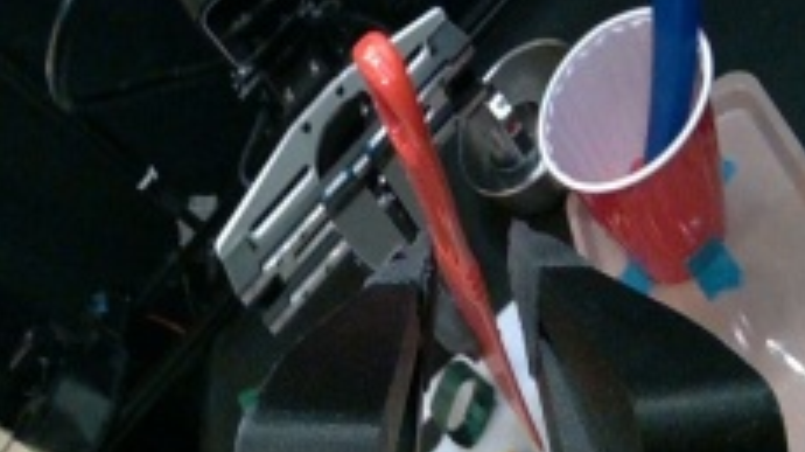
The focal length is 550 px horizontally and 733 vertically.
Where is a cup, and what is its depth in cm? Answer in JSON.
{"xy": [596, 110], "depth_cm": 35.5}
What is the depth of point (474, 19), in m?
0.610
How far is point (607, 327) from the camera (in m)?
0.089
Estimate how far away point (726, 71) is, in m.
0.401
